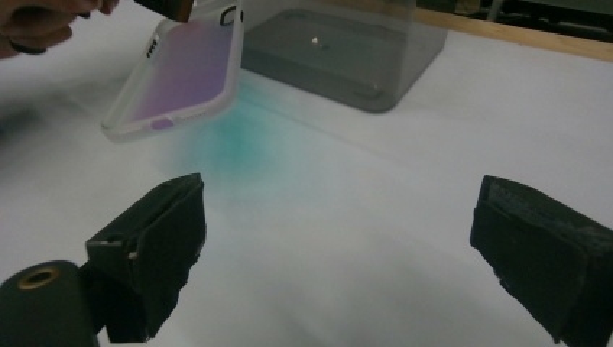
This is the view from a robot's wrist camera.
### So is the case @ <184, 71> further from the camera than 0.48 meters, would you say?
no

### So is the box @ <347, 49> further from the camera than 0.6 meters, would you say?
no

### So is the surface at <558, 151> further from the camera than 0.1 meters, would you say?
yes

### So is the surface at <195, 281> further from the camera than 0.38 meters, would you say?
no

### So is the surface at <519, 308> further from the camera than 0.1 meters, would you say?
yes

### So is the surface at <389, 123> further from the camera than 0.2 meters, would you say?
yes

